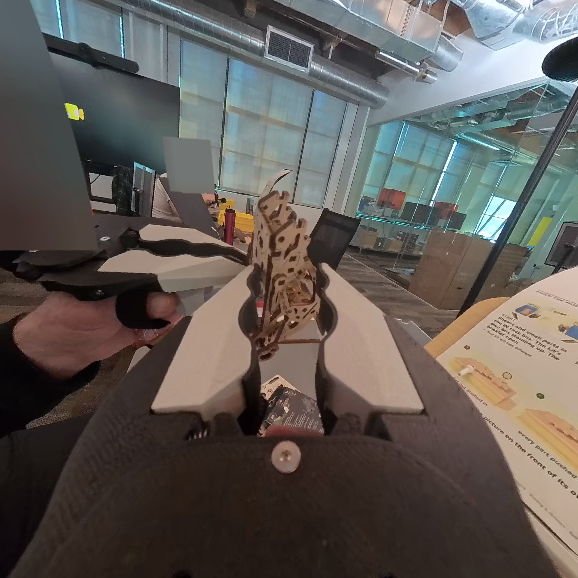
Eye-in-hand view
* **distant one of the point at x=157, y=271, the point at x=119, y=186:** The point at x=119, y=186
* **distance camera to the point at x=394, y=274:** 13.3ft
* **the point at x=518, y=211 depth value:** 4.6ft
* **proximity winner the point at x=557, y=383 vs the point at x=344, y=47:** The point at x=557, y=383
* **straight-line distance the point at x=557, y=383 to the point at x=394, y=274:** 13.4ft
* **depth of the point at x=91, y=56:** 7.9ft
